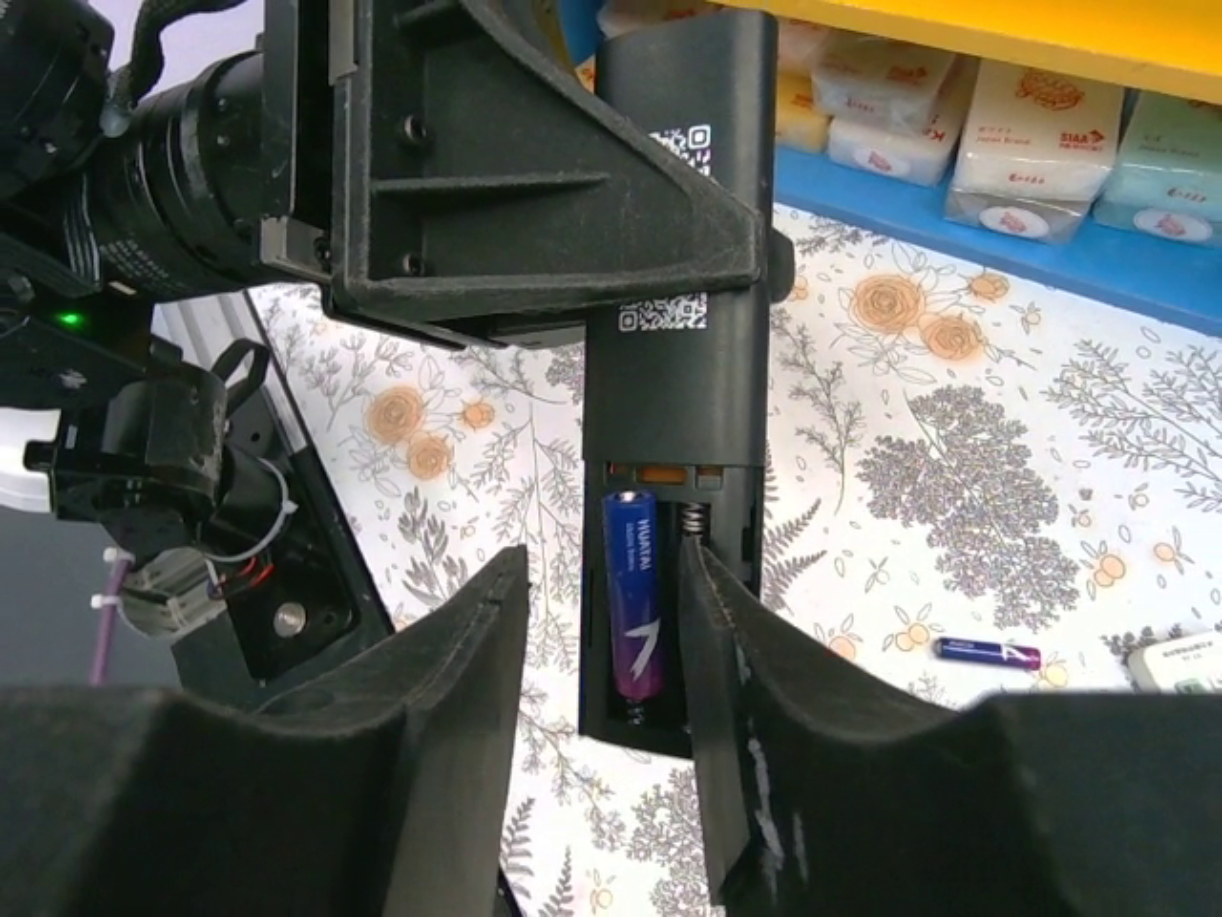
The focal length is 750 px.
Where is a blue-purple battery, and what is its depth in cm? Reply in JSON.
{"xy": [631, 511], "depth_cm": 15.2}
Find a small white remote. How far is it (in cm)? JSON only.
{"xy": [1186, 667], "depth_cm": 31.4}
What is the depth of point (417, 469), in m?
0.454
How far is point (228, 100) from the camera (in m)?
0.179
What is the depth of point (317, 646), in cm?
42.1
